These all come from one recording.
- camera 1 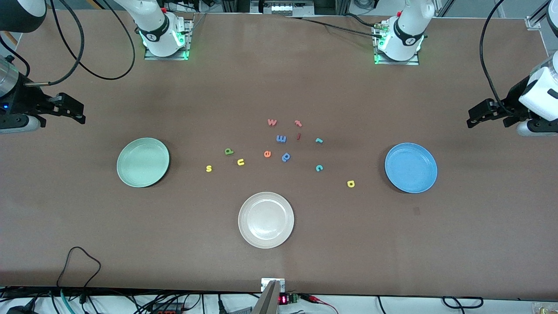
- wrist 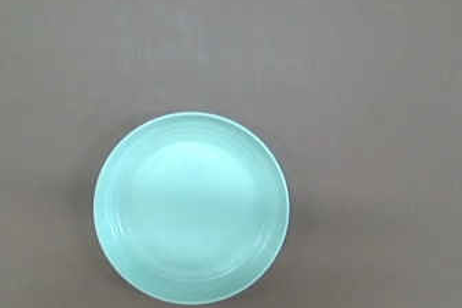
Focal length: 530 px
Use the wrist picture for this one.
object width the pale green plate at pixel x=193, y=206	20.0 cm
